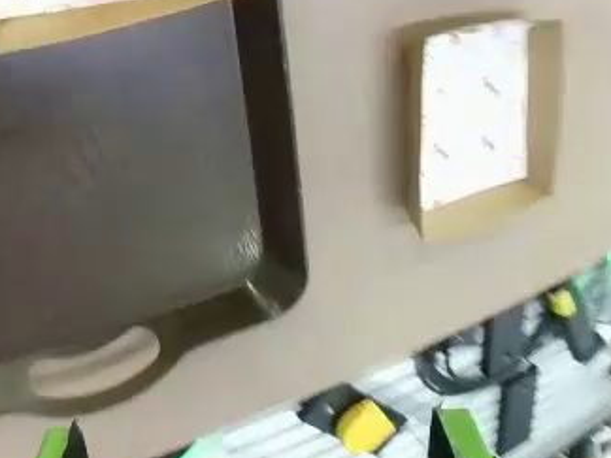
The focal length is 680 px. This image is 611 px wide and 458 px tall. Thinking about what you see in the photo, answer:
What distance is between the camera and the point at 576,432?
1082 mm

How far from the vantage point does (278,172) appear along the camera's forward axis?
40.3 cm

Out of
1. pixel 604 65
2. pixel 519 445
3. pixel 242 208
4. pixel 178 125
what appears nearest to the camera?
pixel 178 125

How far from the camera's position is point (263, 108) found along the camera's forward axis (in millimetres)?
386

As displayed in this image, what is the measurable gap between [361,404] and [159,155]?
0.464 metres

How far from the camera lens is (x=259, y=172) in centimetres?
41.1

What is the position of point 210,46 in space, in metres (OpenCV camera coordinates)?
(-0.052, -0.101, 0.366)

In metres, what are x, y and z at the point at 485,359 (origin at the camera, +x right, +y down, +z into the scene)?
(0.234, 0.167, 0.852)

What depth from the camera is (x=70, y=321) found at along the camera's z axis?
391mm

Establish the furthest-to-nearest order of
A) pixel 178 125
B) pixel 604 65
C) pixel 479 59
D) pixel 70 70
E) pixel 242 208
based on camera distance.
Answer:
pixel 604 65 > pixel 479 59 > pixel 242 208 > pixel 178 125 > pixel 70 70

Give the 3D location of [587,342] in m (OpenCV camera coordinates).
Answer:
(0.401, 0.159, 0.906)

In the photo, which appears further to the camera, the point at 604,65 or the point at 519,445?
the point at 519,445

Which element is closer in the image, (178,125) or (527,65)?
(178,125)

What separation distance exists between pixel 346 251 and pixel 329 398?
304 millimetres

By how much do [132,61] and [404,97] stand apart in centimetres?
18.7

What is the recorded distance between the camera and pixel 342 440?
741 millimetres

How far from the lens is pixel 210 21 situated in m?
0.360

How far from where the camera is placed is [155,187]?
0.384 metres

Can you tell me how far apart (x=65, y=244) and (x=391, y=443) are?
57.9cm

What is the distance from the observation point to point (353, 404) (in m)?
0.749

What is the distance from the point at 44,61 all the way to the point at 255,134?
5.15 inches

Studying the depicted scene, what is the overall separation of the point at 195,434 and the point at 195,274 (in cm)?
13.2

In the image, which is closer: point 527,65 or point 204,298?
point 204,298
